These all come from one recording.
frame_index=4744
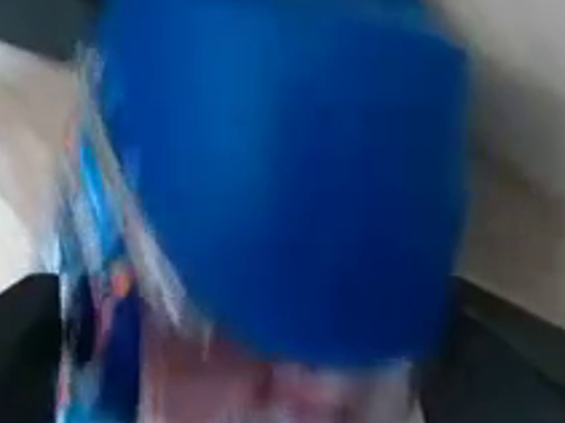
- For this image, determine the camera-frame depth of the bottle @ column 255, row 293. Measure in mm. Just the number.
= 87
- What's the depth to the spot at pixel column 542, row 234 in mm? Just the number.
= 111
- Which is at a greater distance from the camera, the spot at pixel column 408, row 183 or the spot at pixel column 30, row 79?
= spot at pixel column 30, row 79
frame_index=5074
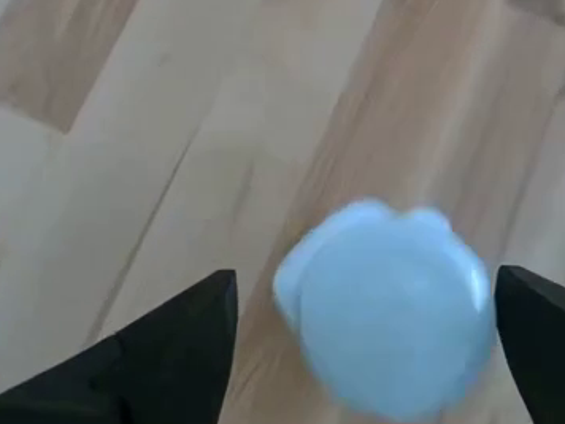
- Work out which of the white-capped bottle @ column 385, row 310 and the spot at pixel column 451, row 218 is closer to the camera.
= white-capped bottle @ column 385, row 310
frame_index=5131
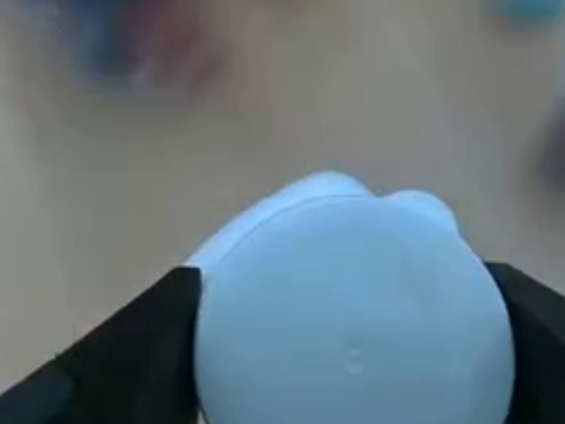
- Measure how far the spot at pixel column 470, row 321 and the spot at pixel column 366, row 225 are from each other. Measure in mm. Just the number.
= 16
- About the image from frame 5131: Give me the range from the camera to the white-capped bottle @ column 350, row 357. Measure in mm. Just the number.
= 87
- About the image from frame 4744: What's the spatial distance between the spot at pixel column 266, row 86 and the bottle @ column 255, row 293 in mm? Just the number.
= 20
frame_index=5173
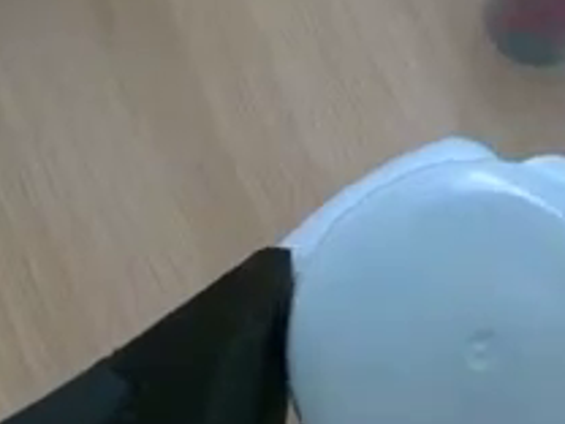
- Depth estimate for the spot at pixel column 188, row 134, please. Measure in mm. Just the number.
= 183
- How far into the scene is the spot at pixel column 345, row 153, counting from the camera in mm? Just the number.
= 179
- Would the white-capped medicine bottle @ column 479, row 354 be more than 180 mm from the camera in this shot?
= no
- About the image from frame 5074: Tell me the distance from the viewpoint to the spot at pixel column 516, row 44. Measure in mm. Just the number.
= 193
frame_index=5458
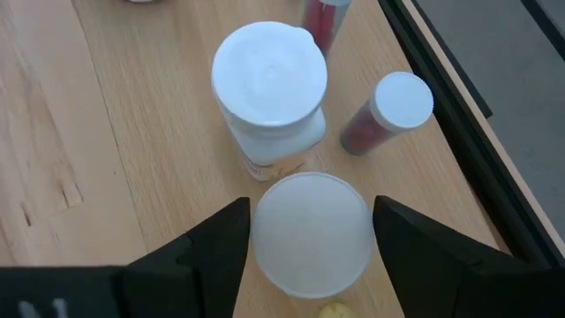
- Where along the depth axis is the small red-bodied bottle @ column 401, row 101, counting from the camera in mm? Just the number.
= 127
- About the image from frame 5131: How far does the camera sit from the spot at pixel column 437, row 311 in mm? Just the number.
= 87
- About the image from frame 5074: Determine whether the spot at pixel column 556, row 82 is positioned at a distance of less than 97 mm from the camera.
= no
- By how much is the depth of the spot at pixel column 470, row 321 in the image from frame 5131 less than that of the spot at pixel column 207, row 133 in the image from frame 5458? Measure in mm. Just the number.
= 90
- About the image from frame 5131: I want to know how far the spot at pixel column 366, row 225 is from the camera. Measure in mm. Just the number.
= 88
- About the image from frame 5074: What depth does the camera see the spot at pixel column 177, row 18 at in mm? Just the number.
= 202
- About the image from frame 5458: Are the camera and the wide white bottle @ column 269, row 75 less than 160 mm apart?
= yes
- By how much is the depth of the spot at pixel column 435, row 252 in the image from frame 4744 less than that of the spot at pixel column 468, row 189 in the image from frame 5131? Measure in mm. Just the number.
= 98
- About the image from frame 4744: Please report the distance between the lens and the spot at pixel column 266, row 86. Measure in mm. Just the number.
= 86
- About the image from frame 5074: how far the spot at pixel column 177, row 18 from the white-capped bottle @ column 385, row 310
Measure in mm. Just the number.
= 152
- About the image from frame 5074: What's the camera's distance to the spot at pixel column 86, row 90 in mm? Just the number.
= 200
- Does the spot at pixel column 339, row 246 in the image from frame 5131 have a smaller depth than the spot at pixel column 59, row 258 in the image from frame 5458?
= yes
